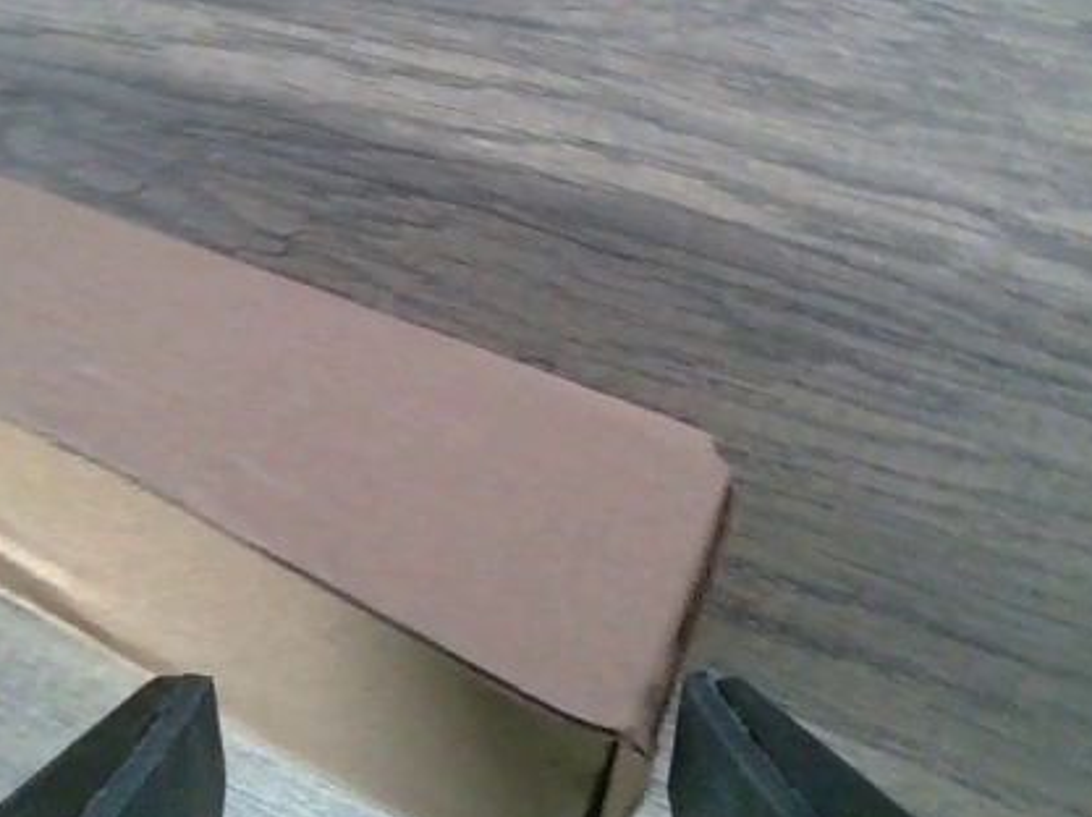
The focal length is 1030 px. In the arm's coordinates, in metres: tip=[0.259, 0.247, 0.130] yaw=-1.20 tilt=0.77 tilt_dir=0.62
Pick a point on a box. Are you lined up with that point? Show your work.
Box: at (430, 553)
Going straight down, the gripper lands at: (577, 712)
Error right in the picture: about 0.000 m
Error up in the picture: about 0.016 m
Picture right, in the arm's axes = (cos(yaw), sin(yaw)) = (cos(-1.20), sin(-1.20)) = (0.362, -0.932)
Picture up, in the arm's axes = (-sin(yaw), cos(yaw)) = (0.932, 0.362)
Move = error right * picture right + error up * picture up = 0.000 * (0.362, -0.932) + 0.016 * (0.932, 0.362) = (0.015, 0.006) m
New position = tip + move = (0.259, 0.247) + (0.015, 0.006) = (0.274, 0.253) m
Distance to move = sqrt(0.015^2 + 0.006^2) = 0.016 m
Lined up (within 0.02 m)? 0.016 < 0.02, so yes
